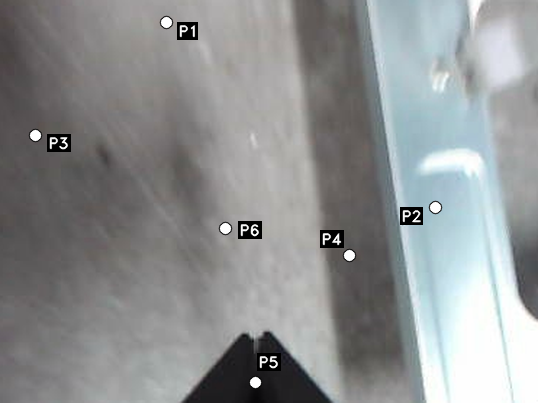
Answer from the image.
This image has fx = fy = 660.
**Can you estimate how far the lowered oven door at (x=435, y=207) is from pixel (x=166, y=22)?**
Looks like 82 millimetres.

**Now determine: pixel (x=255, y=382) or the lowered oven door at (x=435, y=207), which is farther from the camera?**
It would be the lowered oven door at (x=435, y=207).

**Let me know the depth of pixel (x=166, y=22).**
Maybe 169 millimetres.

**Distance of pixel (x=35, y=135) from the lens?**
Estimated at 153 millimetres.

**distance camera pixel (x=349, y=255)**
Estimated at 186 millimetres.

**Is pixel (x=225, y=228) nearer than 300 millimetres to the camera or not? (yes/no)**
Yes

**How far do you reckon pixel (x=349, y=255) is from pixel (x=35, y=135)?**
About 90 millimetres apart.

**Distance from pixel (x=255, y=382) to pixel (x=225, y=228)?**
Around 64 millimetres.

